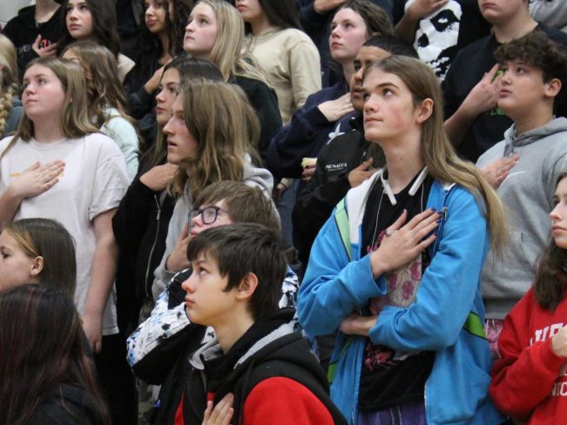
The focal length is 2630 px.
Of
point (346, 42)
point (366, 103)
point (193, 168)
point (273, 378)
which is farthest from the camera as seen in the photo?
point (346, 42)

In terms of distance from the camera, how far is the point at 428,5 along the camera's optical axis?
12201mm

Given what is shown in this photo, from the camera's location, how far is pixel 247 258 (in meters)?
6.54

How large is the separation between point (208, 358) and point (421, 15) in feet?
19.2

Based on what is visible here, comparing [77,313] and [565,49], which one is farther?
[565,49]

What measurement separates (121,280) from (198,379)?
10.9 feet

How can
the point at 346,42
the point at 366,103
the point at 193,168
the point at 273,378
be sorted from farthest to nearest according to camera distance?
the point at 346,42 → the point at 193,168 → the point at 366,103 → the point at 273,378

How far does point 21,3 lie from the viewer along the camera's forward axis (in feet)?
56.8

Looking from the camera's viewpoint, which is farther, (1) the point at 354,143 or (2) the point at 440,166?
(1) the point at 354,143

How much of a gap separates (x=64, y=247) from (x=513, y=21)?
280 cm

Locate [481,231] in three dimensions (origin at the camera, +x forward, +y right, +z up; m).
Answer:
(6.90, 0.52, -0.05)

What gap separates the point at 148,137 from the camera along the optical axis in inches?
466

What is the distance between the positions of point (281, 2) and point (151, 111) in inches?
31.6

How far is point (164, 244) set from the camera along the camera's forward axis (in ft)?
30.1

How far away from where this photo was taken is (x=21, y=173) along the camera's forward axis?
10.2 metres

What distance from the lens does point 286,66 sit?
1206 cm

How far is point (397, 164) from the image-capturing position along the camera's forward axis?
24.0 ft

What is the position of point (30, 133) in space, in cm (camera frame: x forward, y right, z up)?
(1054, -102, 32)

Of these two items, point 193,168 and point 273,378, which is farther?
point 193,168

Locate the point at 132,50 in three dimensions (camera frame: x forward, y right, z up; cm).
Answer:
(1403, -80, 86)

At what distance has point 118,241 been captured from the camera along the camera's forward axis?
9644 mm

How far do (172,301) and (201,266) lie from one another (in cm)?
126

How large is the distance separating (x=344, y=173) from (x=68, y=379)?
7.88 ft
